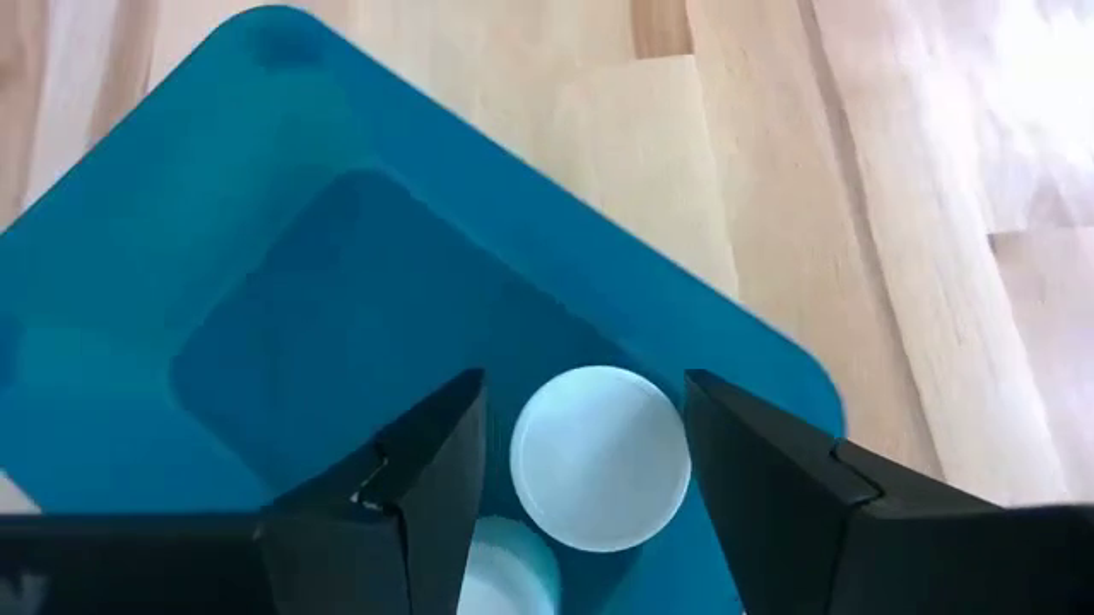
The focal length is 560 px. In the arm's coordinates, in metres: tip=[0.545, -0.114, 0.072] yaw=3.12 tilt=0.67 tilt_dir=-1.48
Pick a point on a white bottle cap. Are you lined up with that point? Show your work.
White bottle cap: at (602, 458)
Spot straight below the gripper: (597, 398)
Error right in the image ~ 0.001 m
Error up in the image ~ -0.012 m
Image right, in the arm's axes = (cos(yaw), sin(yaw)) = (cos(3.12), sin(3.12)) = (-1.000, 0.022)
Image up, in the arm's axes = (-sin(yaw), cos(yaw)) = (-0.022, -1.000)
Move = error right * image right + error up * image up = 0.001 * (-1.000, 0.022) + (-0.012) * (-0.022, -1.000) = (-0.001, 0.012) m
Target = tip + move = (0.545, -0.114) + (-0.001, 0.012) = (0.544, -0.102) m
Distance to move = sqrt((-0.001)**2 + 0.012**2) = 0.012 m
Lined up (within 0.02 m)? 0.012 < 0.02, so yes
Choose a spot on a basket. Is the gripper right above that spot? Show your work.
Basket: at (257, 257)
Spot straight below the gripper: (597, 398)
Error right in the image ~ -0.120 m
Error up in the image ~ 0.060 m
Image right, in the arm's axes = (cos(yaw), sin(yaw)) = (cos(3.12), sin(3.12)) = (-1.000, 0.022)
Image up, in the arm's axes = (-sin(yaw), cos(yaw)) = (-0.022, -1.000)
Move = error right * image right + error up * image up = -0.120 * (-1.000, 0.022) + 0.060 * (-0.022, -1.000) = (0.119, -0.063) m
Target = tip + move = (0.545, -0.114) + (0.119, -0.063) = (0.664, -0.177) m
Distance to move = sqrt(0.119**2 + (-0.063)**2) = 0.135 m
Lined up (within 0.02 m)? 0.135 >= 0.02, so no
